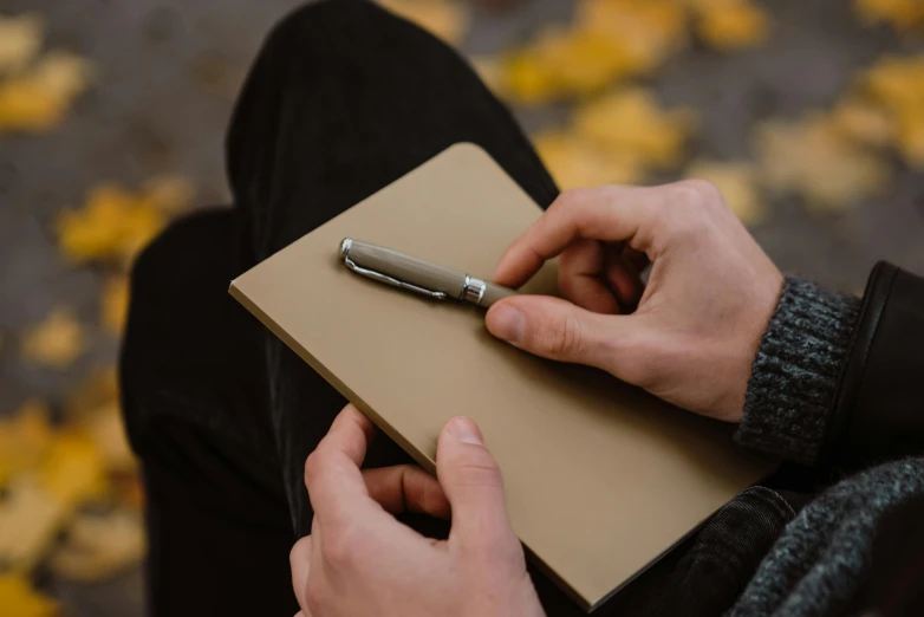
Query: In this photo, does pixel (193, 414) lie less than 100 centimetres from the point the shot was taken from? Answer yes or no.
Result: yes
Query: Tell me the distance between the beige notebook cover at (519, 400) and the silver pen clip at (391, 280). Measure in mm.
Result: 74 millimetres
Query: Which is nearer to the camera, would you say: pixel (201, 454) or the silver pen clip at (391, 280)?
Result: the silver pen clip at (391, 280)
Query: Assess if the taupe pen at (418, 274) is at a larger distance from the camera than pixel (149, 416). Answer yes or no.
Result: no
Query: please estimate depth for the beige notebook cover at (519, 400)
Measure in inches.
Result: 20.3 inches
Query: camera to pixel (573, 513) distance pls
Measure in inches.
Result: 19.6 inches
